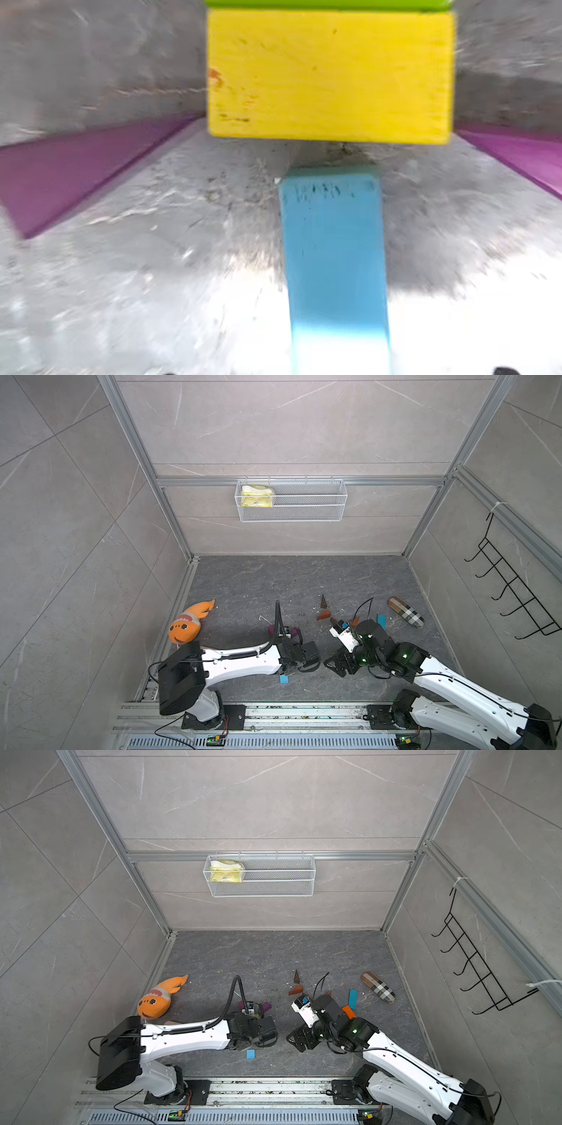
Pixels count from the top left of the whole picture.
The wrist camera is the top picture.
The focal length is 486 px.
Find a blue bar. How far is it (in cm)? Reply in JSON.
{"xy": [340, 319], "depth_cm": 13.9}
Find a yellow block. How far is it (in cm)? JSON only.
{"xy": [327, 72], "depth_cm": 11.8}
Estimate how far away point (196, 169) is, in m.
0.152
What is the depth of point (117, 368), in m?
0.161
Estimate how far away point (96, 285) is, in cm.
15.8
